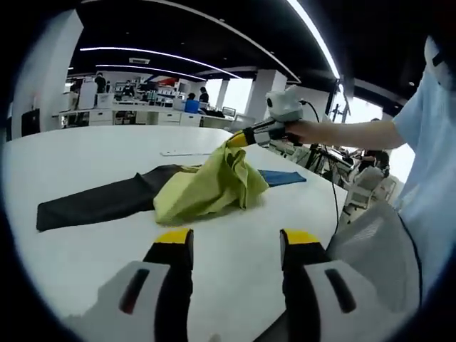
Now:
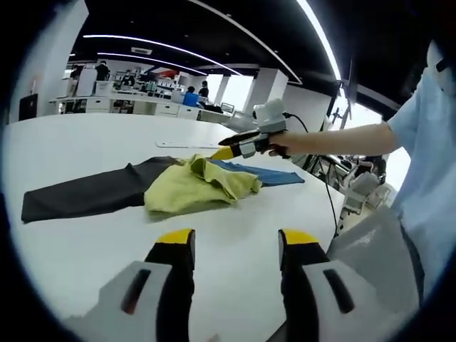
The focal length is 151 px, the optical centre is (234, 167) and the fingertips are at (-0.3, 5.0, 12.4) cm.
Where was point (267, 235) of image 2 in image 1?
[271, 237]
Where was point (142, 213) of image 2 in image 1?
[152, 217]
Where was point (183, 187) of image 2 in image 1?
[190, 192]
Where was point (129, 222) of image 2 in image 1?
[138, 227]
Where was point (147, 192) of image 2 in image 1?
[156, 197]
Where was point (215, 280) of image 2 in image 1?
[216, 281]
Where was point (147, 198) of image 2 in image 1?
[157, 203]
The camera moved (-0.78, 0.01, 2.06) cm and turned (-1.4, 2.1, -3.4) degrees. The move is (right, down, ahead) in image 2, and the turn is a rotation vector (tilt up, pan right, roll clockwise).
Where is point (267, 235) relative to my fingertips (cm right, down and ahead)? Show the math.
Match in image 1: (271, 237)
Lens distortion: small
With the camera's turn undone = (271, 237) rotated by (1.4, -2.1, 3.4) degrees = (261, 234)
Parallax in x = 261 - 267 = -6 px, too small to triangulate
Estimated depth ≈ 27.1 cm
Right of the camera ≈ 6.5 cm
Down from the camera ≈ 13.4 cm
From the fingertips = (right, down, depth) - fingertips = (6.5, 13.4, 27.1) - (-0.3, 5.0, 12.4) = (6.8, 8.4, 14.7) cm
Between the fingers? no
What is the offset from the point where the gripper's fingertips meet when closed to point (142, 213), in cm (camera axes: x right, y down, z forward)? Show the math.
Match in image 1: (152, 217)
Lens distortion: too large to triangulate
Estimated depth ≈ 21.9 cm
Right of the camera ≈ -16.1 cm
Down from the camera ≈ 8.0 cm
From the fingertips = (right, down, depth) - fingertips = (-16.1, 8.0, 21.9) - (-0.3, 5.0, 12.4) = (-15.8, 3.0, 9.5) cm
Between the fingers? no
